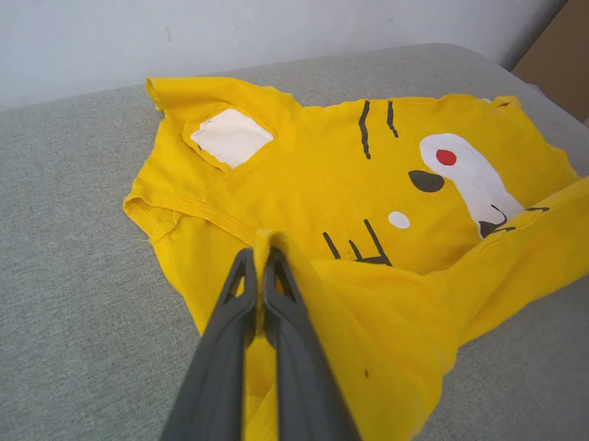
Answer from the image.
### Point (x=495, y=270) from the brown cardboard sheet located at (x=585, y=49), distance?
approx 0.998 m

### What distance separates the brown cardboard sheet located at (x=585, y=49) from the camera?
Its depth is about 0.796 m.

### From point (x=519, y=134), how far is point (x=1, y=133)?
My estimate is 0.533 m.

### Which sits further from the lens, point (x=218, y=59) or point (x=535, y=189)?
Point (x=218, y=59) is deeper.

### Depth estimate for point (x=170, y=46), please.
Its depth is about 0.418 m.

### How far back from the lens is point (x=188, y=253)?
Its depth is about 0.198 m.

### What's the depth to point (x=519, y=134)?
It's 0.352 m away.

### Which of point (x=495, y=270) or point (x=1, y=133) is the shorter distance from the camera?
Point (x=495, y=270) sits closer.

